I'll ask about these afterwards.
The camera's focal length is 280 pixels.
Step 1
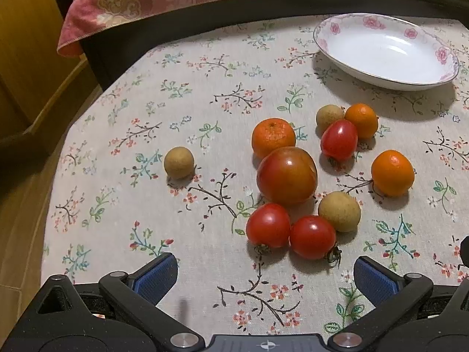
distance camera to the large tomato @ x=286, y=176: 17.9 cm
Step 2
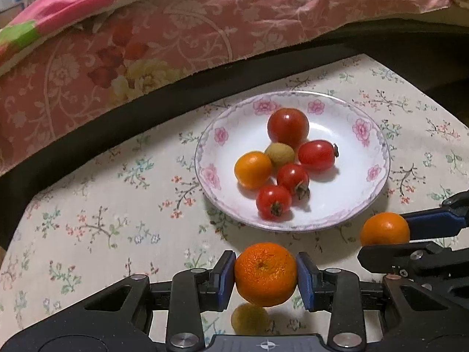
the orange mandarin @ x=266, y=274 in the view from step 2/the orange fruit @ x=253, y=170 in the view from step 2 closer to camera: The orange mandarin
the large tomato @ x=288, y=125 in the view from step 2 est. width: 4.2 cm
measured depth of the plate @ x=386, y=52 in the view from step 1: 30.1 cm
